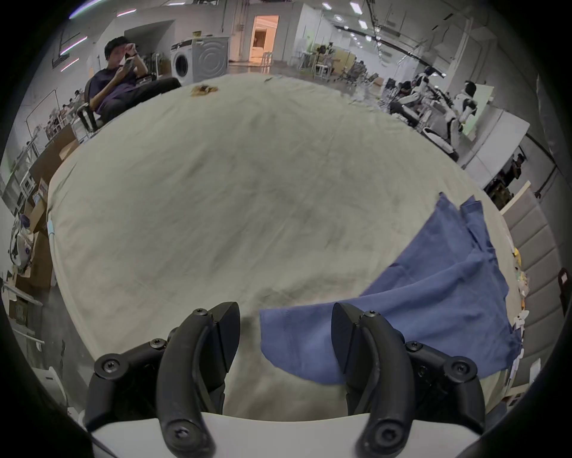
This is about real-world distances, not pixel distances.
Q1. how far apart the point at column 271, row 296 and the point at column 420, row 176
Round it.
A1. 41 centimeters

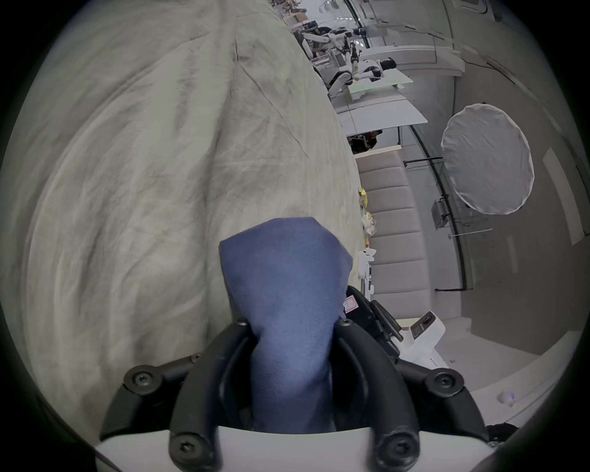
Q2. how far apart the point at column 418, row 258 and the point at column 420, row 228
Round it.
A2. 18 centimeters

